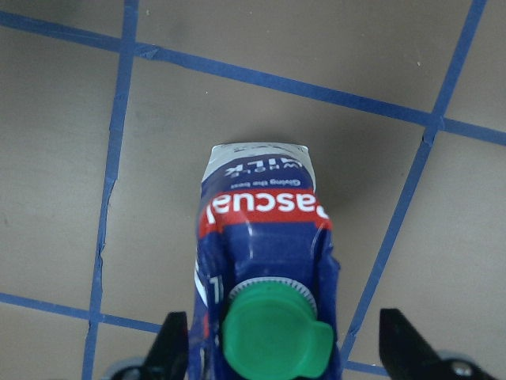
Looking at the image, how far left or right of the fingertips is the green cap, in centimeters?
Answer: left 0.5
